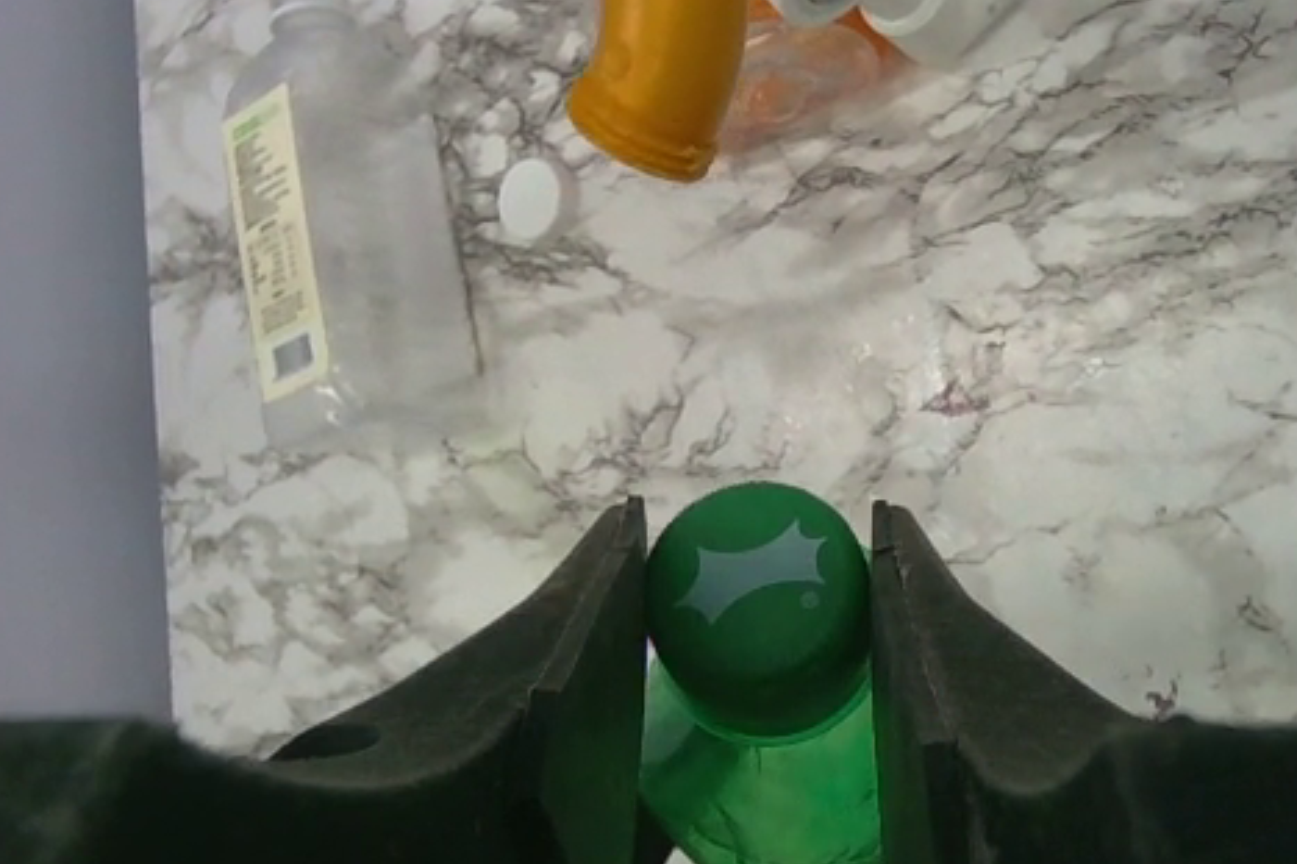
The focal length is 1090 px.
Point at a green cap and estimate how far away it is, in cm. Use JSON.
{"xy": [759, 568], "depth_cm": 13.5}
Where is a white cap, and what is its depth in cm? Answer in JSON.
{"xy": [537, 195], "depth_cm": 51.2}
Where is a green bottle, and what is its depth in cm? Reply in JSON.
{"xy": [759, 779], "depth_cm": 18.6}
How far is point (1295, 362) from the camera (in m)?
0.37
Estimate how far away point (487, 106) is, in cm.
54.3
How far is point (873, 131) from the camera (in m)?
0.44
